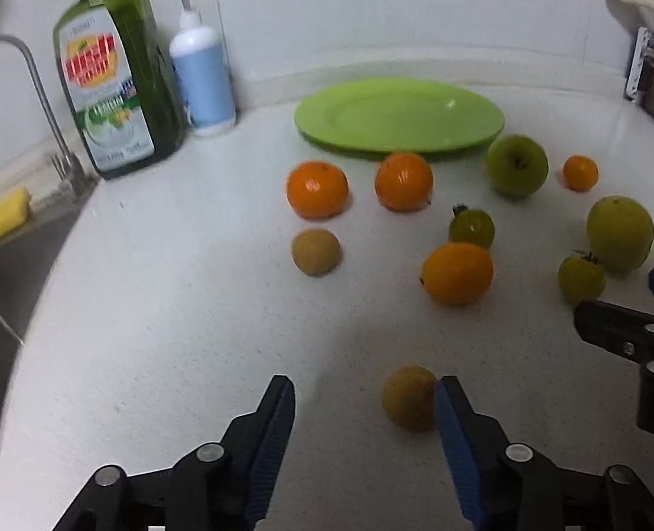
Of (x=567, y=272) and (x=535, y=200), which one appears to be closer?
(x=567, y=272)

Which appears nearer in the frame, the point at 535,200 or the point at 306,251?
the point at 306,251

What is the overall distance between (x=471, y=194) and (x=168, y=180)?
283mm

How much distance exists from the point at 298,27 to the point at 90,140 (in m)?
0.288

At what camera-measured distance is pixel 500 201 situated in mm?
251

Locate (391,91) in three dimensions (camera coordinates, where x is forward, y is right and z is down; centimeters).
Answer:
(41.7, 7.6, -22.2)

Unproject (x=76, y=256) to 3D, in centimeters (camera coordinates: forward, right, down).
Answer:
(27.0, -22.6, -1.2)

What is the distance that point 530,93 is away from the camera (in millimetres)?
450

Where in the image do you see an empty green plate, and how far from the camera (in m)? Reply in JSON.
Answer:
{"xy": [399, 117], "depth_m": 0.365}

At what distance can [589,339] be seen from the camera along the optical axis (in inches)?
4.58

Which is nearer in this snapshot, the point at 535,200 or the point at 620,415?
the point at 620,415

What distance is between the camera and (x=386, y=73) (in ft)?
1.477

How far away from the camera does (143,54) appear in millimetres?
294

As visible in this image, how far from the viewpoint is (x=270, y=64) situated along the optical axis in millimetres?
431

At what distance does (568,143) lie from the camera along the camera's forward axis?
32.5 cm

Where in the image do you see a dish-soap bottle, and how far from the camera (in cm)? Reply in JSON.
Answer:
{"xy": [110, 87], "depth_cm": 29.2}

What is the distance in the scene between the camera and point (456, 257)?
17.3 centimetres

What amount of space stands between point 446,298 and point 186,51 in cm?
35.6

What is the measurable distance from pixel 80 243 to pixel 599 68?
2.710ft

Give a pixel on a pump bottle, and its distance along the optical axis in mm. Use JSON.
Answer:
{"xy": [203, 80], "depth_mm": 347}
